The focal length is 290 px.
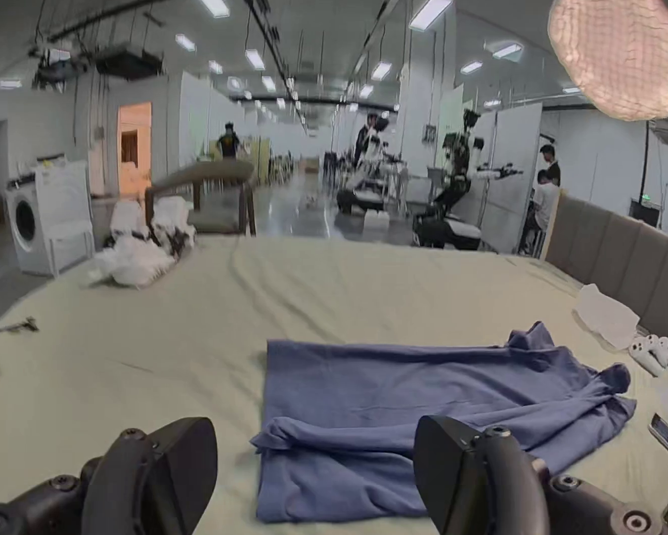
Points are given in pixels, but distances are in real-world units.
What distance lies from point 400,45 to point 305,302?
24.781 ft

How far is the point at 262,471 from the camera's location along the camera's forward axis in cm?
24.2

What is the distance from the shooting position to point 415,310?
626mm

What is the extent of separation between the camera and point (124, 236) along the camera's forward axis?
0.76 metres

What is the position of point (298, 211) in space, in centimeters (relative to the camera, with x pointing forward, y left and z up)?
(445.4, 55.9, 89.2)

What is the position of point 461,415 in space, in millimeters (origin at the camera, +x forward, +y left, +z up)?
(342, -183, -203)

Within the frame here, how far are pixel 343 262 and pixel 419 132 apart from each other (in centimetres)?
587.5

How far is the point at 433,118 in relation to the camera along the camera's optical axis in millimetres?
5486

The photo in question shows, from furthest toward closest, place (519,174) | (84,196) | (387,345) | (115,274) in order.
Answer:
(519,174) → (84,196) → (115,274) → (387,345)

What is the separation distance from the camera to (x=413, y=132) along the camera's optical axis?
18.606 ft

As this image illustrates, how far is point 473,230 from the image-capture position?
9.010ft

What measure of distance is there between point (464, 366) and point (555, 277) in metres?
0.93

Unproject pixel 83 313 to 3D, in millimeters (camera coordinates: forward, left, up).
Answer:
(463, 550, -90)

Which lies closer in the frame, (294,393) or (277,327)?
(294,393)

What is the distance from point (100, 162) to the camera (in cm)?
538.4

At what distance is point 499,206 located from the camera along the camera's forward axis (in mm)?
3110

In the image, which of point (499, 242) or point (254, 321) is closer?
point (254, 321)

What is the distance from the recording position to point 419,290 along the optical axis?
0.73 m

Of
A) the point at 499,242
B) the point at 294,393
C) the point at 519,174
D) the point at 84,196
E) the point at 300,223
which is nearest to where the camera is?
the point at 294,393

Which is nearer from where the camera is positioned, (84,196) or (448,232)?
(84,196)

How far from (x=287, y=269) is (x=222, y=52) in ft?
26.23

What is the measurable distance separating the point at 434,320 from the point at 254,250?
598mm

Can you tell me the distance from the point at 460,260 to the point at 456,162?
2.09 metres
